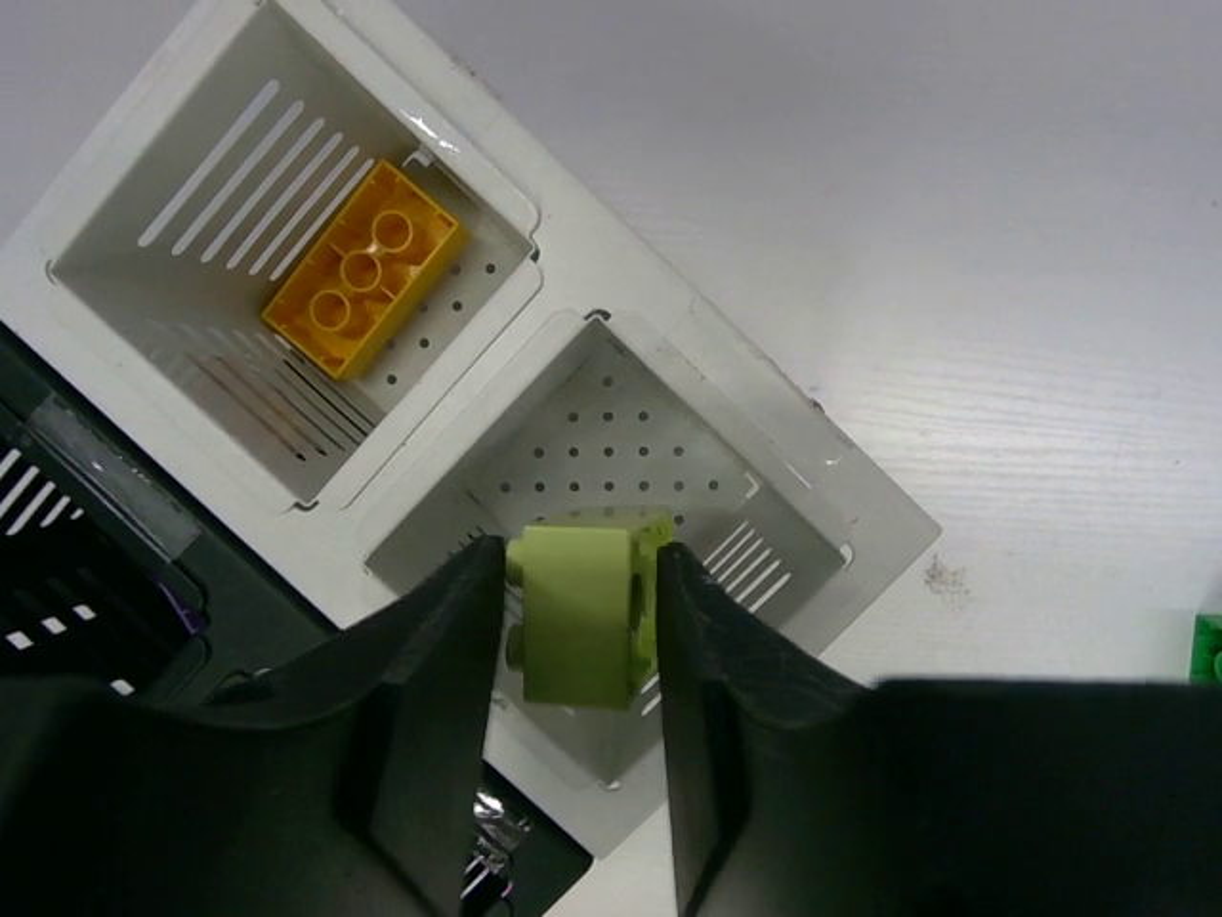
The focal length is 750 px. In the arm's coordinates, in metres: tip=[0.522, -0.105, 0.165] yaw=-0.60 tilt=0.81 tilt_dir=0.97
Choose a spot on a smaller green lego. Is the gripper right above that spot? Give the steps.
Smaller green lego: at (1207, 639)
Spot straight below the gripper: (575, 555)
Offset right in the image ≈ 0.234 m
Offset up in the image ≈ -0.055 m
Image right, in the arm's axes = (cos(yaw), sin(yaw)) = (cos(-0.60), sin(-0.60)) = (0.825, -0.565)
Image up, in the arm's axes = (-sin(yaw), cos(yaw)) = (0.565, 0.825)
Move = offset right · image right + offset up · image up = 0.234 · (0.825, -0.565) + (-0.055) · (0.565, 0.825) = (0.162, -0.178) m
Goal = tip + move = (0.522, -0.105) + (0.162, -0.178) = (0.684, -0.283) m
Length of the move = √(0.162² + (-0.178)²) = 0.241 m
Lined up (within 0.02 m)? 0.241 ≥ 0.02, so no
